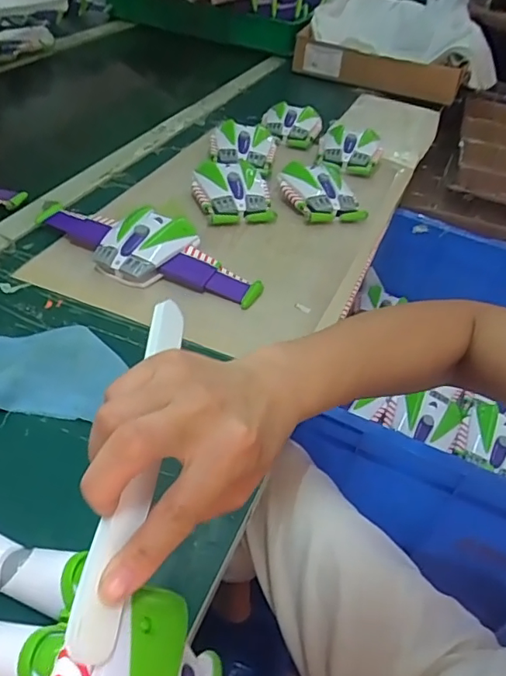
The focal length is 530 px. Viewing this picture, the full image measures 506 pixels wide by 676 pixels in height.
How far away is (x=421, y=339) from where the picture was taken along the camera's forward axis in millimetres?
357

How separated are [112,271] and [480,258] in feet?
1.97

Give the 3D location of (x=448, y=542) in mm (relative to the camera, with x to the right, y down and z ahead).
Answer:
(226, 236, 613)

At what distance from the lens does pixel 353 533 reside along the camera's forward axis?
52.4 cm

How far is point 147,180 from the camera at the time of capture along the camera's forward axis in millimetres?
824

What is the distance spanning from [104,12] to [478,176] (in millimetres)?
1026

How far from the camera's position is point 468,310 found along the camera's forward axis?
1.270 ft

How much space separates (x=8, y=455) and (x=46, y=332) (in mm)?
138

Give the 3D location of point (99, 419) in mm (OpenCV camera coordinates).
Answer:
(-61, 33, 212)

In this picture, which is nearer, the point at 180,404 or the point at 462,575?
the point at 180,404

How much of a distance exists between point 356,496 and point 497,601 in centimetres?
20.6

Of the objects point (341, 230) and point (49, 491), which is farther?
point (341, 230)

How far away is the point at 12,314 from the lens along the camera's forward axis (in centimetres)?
54.3

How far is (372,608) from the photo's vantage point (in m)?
0.49

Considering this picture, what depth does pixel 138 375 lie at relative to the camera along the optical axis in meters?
0.24

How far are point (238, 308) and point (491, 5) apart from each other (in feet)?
7.14

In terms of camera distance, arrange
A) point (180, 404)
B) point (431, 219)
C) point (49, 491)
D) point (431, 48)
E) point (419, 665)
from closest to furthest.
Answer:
point (180, 404) < point (49, 491) < point (419, 665) < point (431, 219) < point (431, 48)

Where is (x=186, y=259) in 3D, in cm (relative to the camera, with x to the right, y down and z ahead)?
(-7.5, -8.9, 60.2)

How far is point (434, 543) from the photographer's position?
0.62 metres

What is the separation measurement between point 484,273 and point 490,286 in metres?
0.03

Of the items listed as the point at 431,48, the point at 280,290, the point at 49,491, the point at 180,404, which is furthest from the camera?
the point at 431,48

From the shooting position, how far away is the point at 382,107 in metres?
1.16

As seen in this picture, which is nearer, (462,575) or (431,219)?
(462,575)
